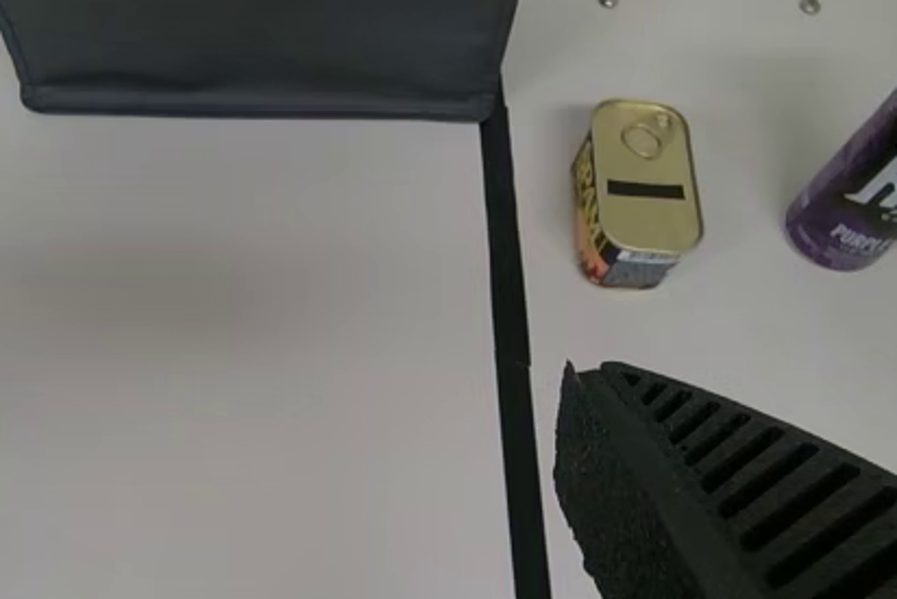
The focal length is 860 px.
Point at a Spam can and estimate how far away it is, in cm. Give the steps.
Pixel: (636, 184)
Edge pixels: (632, 102), (642, 289)
Span in pixels = sqrt((642 - 632)^2 + (289 - 102)^2) = 187 px
Actual span: about 11.0 cm
Depth = focal length * actual span / span in pixels = 860 * 11.0 / 187 = 50.6 cm
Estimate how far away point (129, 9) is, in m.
0.472
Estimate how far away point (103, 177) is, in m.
0.523
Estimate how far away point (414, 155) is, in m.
0.533
